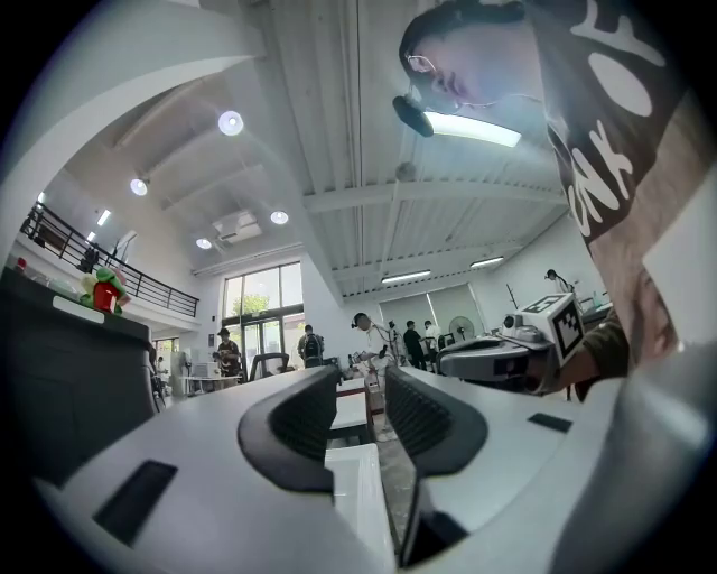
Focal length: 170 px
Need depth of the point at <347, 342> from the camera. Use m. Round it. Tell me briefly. The estimated depth of the point at <347, 342> from the camera is 4.8 m.
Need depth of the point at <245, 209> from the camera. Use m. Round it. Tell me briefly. The estimated depth of the point at <245, 209> from the camera is 4.8 m.
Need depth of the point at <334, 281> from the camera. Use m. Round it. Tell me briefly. The estimated depth of the point at <334, 281> from the camera is 3.6 m.
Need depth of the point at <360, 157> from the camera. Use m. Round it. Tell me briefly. The estimated depth of the point at <360, 157> from the camera is 1.4 m.
